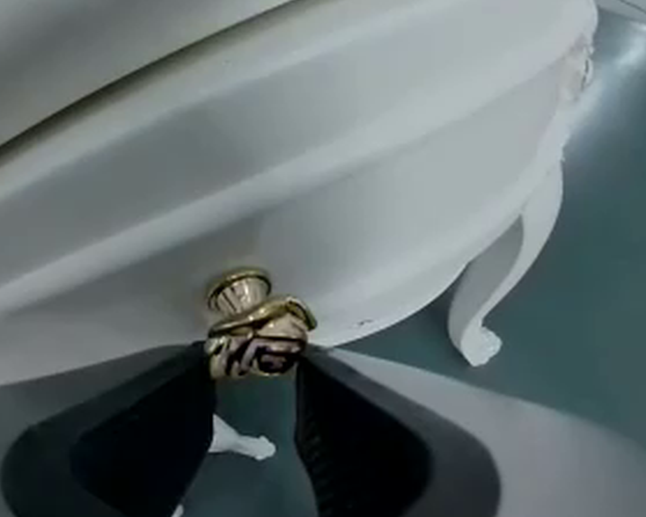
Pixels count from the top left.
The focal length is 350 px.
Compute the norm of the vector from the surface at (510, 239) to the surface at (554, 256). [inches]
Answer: 19 inches
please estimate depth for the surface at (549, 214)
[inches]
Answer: 12 inches
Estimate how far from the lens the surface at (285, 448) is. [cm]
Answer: 60 centimeters
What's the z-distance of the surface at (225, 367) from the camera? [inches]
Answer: 4 inches
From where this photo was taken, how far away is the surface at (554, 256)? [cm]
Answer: 71 centimeters
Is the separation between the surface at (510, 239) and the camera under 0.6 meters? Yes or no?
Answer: yes
